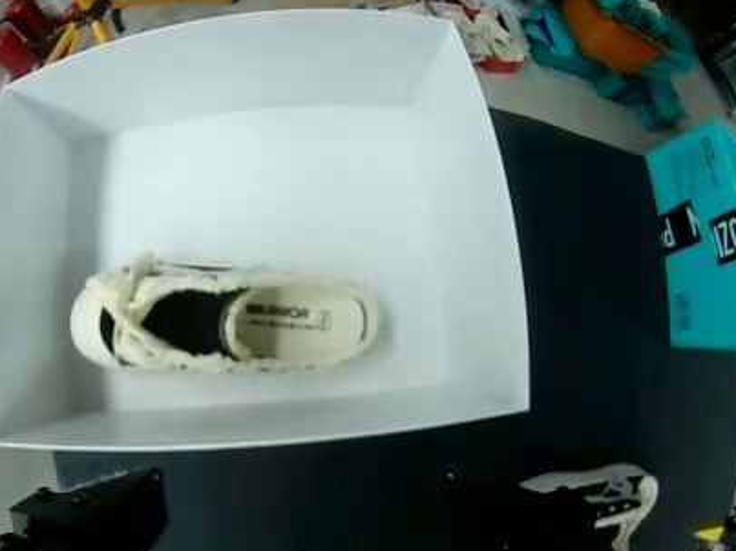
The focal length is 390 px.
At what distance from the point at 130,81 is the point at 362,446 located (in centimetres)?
39.4

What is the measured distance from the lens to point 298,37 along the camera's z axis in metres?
0.27

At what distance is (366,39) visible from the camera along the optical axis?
278 mm

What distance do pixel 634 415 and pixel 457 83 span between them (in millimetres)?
438

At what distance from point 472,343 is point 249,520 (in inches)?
10.23

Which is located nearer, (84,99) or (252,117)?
(84,99)

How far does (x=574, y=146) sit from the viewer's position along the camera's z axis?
0.43m

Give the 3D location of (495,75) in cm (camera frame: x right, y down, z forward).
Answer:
(53.9, -82.7, 136.6)

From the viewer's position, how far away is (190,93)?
309mm

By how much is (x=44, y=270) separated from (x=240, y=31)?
0.882 ft

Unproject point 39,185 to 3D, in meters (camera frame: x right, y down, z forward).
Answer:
(-0.294, -0.103, 0.256)

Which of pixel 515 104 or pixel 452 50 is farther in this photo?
pixel 515 104

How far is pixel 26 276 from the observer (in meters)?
0.23

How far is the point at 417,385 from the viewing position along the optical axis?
1.123ft

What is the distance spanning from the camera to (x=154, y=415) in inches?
10.38

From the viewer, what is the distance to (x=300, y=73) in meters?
0.32

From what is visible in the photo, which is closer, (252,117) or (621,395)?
(252,117)

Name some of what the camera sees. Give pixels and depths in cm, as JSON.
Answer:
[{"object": "shoebox", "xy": [254, 165], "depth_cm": 35.0}]
